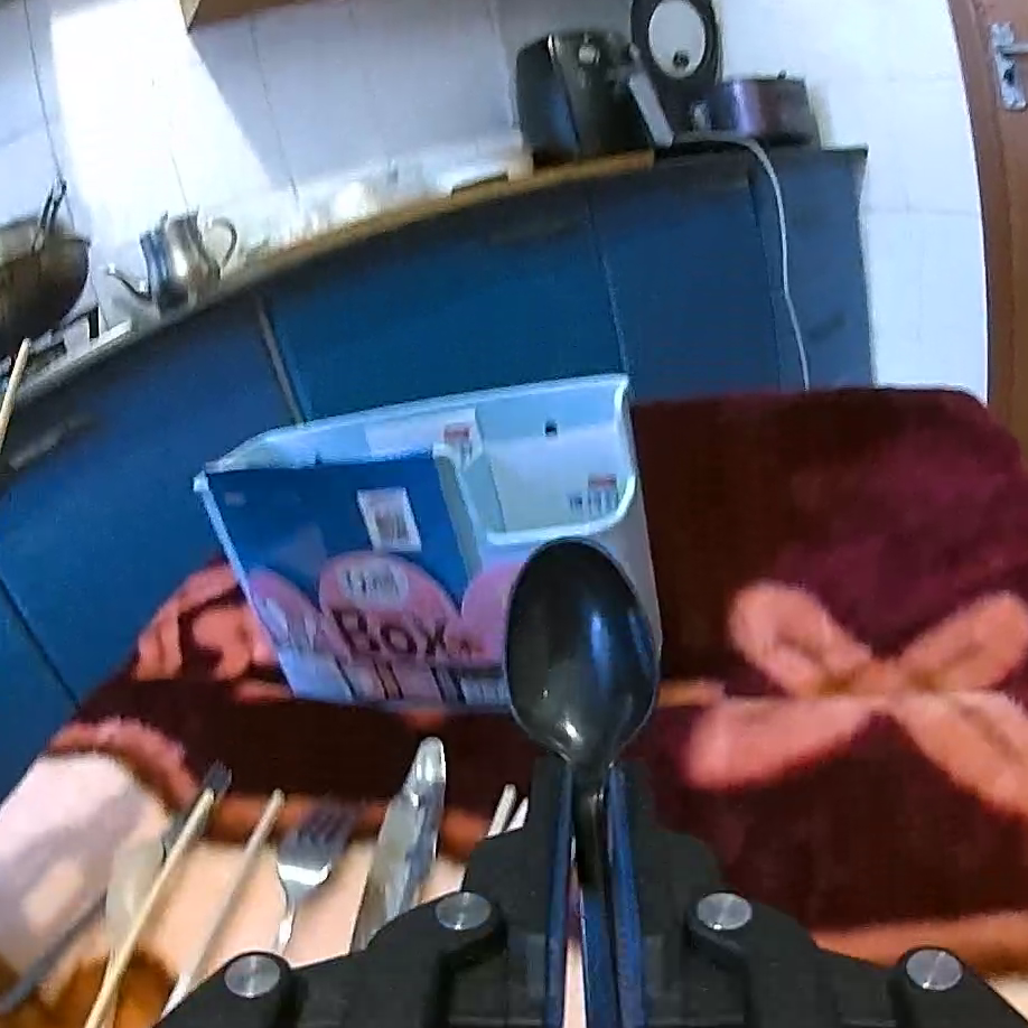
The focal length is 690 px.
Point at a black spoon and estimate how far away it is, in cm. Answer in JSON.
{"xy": [580, 652], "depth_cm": 12.6}
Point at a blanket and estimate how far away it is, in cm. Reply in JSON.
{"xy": [897, 545], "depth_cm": 30.7}
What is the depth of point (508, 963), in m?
0.068
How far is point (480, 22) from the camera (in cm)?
103.5
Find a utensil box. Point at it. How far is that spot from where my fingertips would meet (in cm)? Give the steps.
Where the fingertips would meet: pixel (589, 794), depth ≈ 12.9 cm
Utensil box: pixel (472, 545), depth ≈ 23.9 cm
Ahead = object depth - fingertip depth = 23.9 - 12.9 = 11.0 cm
Right of the fingertips ≈ -4.1 cm
Down from the fingertips ≈ -5.7 cm
Total distance = √(ahead² + right² + down²) = √(11.0² + (-4.1)² + (-5.7)²) = 13.0 cm
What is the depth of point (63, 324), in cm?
65.6
